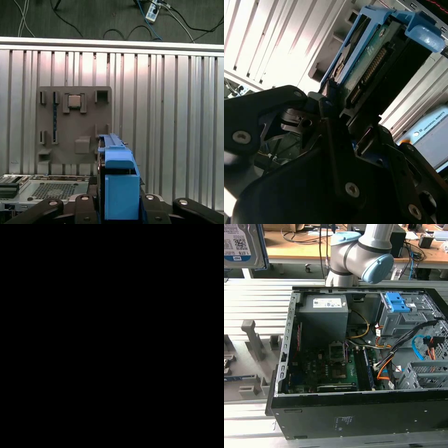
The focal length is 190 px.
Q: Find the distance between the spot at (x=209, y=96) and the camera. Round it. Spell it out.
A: fifty-six centimetres
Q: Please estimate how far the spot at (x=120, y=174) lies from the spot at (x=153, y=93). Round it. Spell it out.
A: forty-six centimetres
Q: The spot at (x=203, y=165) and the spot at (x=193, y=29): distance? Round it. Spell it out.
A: one hundred twenty-five centimetres
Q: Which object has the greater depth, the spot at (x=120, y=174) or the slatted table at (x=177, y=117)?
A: the slatted table at (x=177, y=117)
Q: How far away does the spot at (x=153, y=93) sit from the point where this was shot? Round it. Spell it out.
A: fifty-five centimetres
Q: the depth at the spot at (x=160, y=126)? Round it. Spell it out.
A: fifty-five centimetres
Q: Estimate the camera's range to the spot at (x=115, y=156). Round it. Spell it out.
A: twelve centimetres
